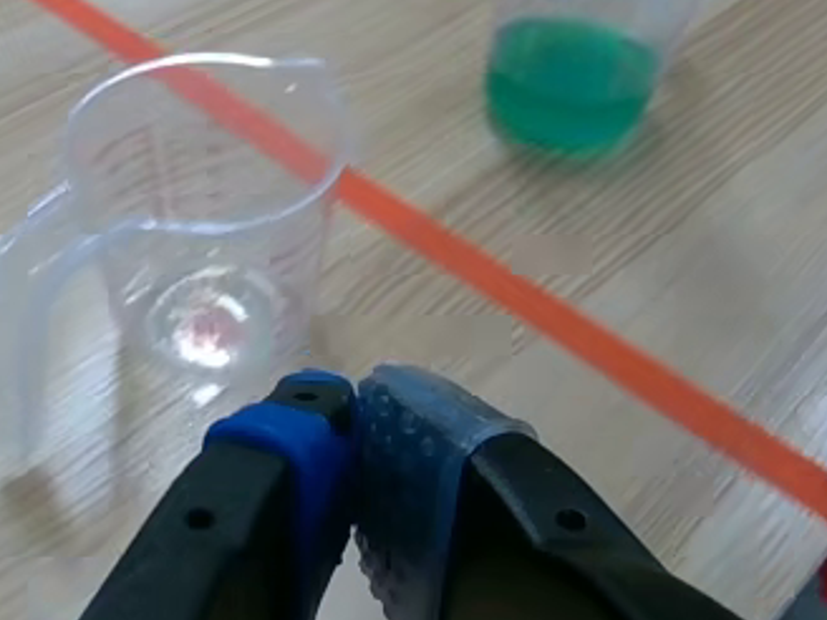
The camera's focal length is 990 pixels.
Query: Grasp planning: width of the green liquid located at column 568, row 84?
Result: 72 mm
Query: What's the as-the-crow-flies distance from the strip located at column 558, row 318 to the green liquid located at column 568, row 84?
Result: 112 mm
